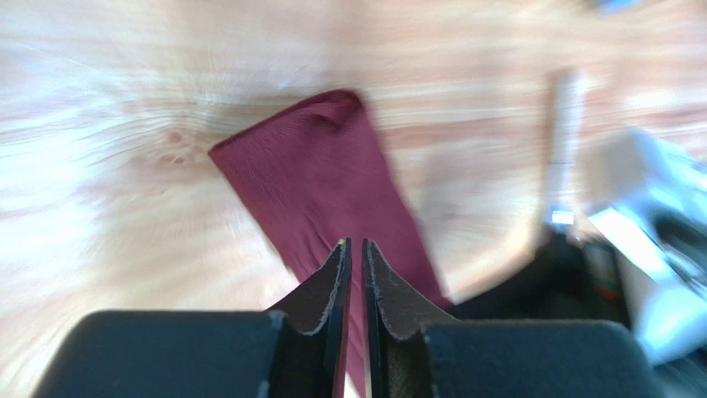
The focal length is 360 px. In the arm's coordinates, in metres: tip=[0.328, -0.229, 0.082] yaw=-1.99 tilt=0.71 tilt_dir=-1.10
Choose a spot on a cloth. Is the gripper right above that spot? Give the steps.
Cloth: pixel (323, 182)
Going straight down, the gripper lands at: (300, 199)
Gap right in the image ~ 0.015 m
Gap up in the image ~ 0.008 m
Image right, in the arm's axes = (cos(yaw), sin(yaw)) = (cos(-1.99), sin(-1.99)) = (-0.407, -0.913)
Image up, in the arm's axes = (-sin(yaw), cos(yaw)) = (0.913, -0.407)
Move = gap right * image right + gap up * image up = 0.015 * (-0.407, -0.913) + 0.008 * (0.913, -0.407) = (0.001, -0.017) m
New position = tip + move = (0.328, -0.229) + (0.001, -0.017) = (0.329, -0.246) m
Distance to move = sqrt(0.001**2 + (-0.017)**2) = 0.017 m
Lined up (within 0.02 m)? 0.017 < 0.02, so yes
